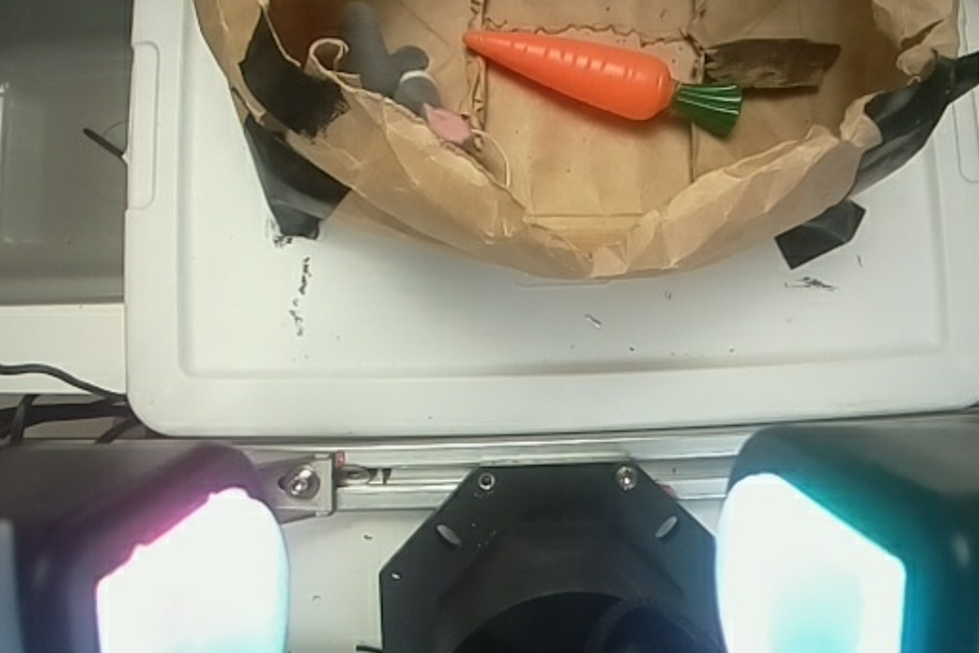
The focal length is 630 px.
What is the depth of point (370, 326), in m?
0.280
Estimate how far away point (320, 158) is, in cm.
16.9
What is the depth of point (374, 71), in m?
0.243
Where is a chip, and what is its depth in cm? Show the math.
Position in the image: (768, 63)
Endpoints: (768, 39), (768, 90)
Apparent size = 90 − 39 = 51 px
True size ≈ 2.2 cm
Depth = focal length × true size ÷ apparent size = 630 × 2.2 ÷ 51 = 27.2 cm
